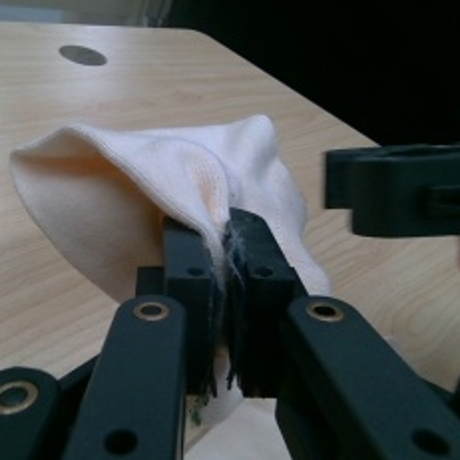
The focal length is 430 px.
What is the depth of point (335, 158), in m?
0.159
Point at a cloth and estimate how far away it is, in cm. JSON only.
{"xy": [100, 178], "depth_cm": 10.5}
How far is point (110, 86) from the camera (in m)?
0.406
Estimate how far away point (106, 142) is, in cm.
10.1
